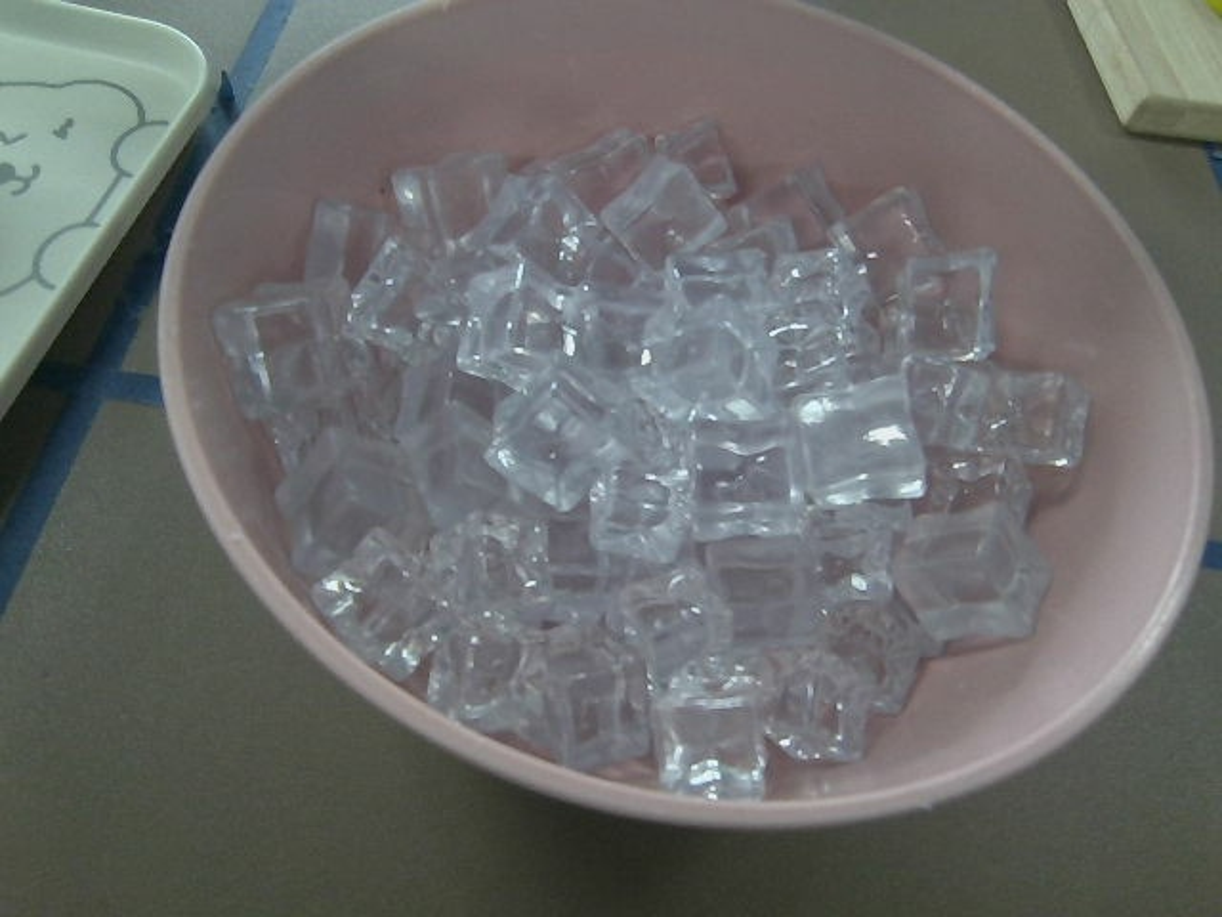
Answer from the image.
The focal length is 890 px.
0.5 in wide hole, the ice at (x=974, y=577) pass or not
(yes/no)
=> No.
